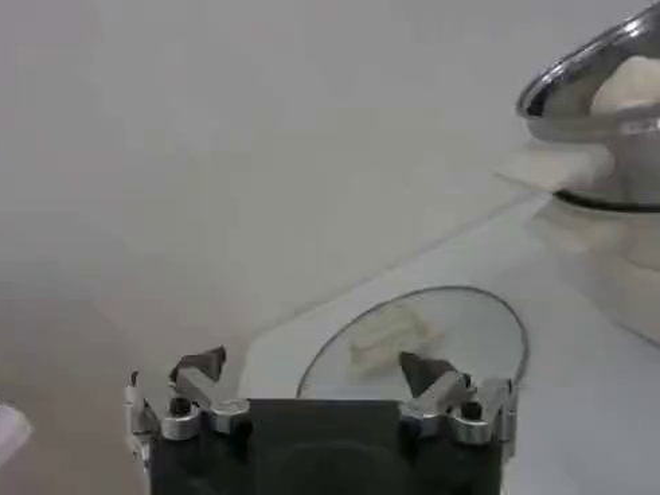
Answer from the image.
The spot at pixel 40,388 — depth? 86.5 cm
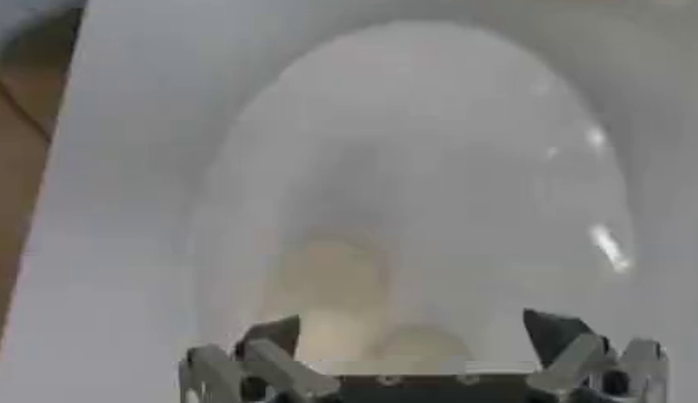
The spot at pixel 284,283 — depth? 35.7 cm
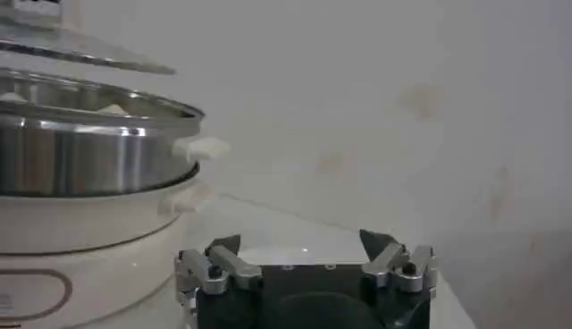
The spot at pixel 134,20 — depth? 64.3 cm
